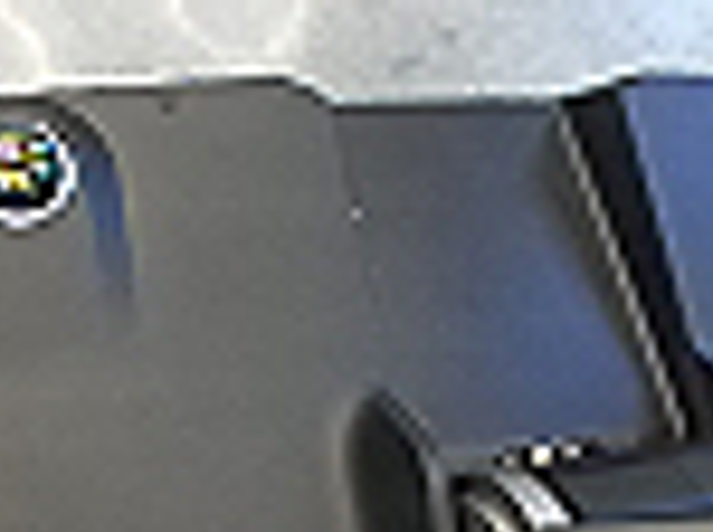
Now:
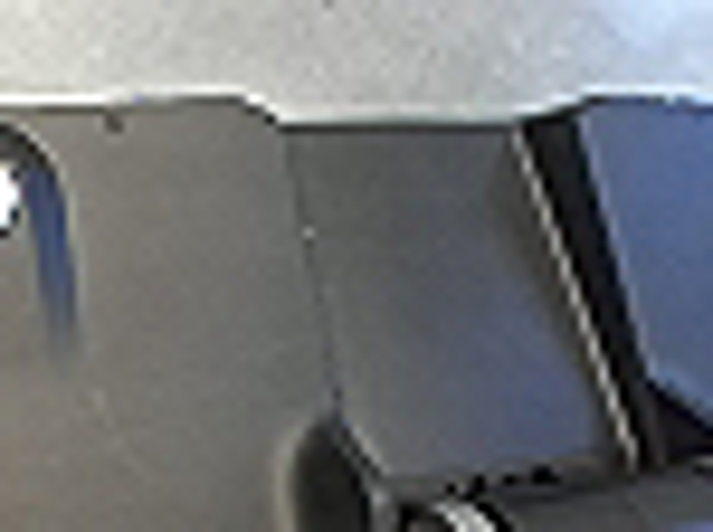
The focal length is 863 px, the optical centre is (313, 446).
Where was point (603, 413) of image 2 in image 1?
[651, 386]
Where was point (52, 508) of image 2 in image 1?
[113, 480]
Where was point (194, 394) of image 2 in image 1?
[249, 368]
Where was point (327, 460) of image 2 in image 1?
[382, 432]
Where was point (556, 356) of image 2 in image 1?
[603, 333]
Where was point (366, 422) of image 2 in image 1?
[415, 396]
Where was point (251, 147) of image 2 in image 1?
[301, 127]
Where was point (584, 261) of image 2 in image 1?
[631, 244]
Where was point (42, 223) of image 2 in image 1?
[100, 202]
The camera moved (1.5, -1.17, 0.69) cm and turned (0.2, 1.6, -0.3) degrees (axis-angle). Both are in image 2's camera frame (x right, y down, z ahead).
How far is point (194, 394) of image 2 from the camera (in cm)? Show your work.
In image 1: (249, 368)
Lens distortion: small
Without the rotation = (249, 368) rotated by (-0.2, -1.6, 0.3) degrees = (225, 370)
Parallax in x = 225 − 194 = 31 px
Pixels from centre = 225 − 313 = -88 px
Depth = (focal length × move right − pixels from centre × move ahead) / parallax = (863 × 1.5 − (-88) × 0.69) / 31 = (1294.5 − (-60.72)) / 31 = 1355.22 / 31 = 43.7 cm
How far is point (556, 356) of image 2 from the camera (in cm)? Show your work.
In image 1: (603, 333)
Lens distortion: small
Without the rotation = (603, 333) rotated by (-0.2, -1.6, 0.3) degrees = (577, 338)
Parallax in x = 577 − 556 = 21 px
Pixels from centre = 577 − 313 = 264 px
Depth = (focal length × move right − pixels from centre × move ahead) / parallax = (863 × 1.5 − 264 × 0.69) / 21 = (1294.5 − 182.16) / 21 = 1112.34 / 21 = 53.0 cm
